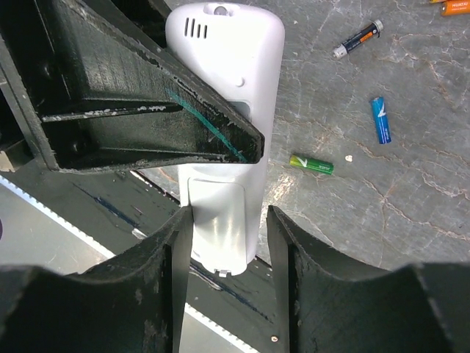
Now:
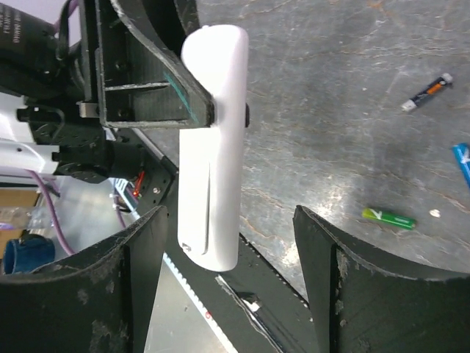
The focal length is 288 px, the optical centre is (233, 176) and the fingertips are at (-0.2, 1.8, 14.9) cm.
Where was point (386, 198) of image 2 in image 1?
[310, 145]
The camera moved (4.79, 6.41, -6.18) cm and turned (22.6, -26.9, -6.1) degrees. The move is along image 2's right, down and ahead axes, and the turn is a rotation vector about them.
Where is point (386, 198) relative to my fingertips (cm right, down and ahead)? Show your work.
Match in image 1: (310, 145)
Lens distortion: small
Without the rotation = (310, 145) rotated by (-22.6, 26.9, 6.1) degrees = (499, 293)
Parallax in x = 499 - 386 = 113 px
Pixels from centre = 499 - 233 = 266 px
Depth = (focal length · move right - pixels from centre · move ahead) / parallax = (288 · 4.79 - 266 · (-6.18)) / 113 = (1379.52 - (-1643.88)) / 113 = 3023.4 / 113 = 26.8 cm
Right of the camera = (x - centre x) · depth / focal length = (386 - 233) · 26.8 / 288 = 14.2 cm
Down from the camera = (y - centre y) · depth / focal length = (198 - 176) · 26.8 / 288 = 2.0 cm
Offset = (right, down, depth) - fingertips = (14.2, 2.0, 26.8) - (-0.2, 1.8, 14.9) = (14.4, 0.2, 11.9) cm
Would the fingertips close on that exact spot? no
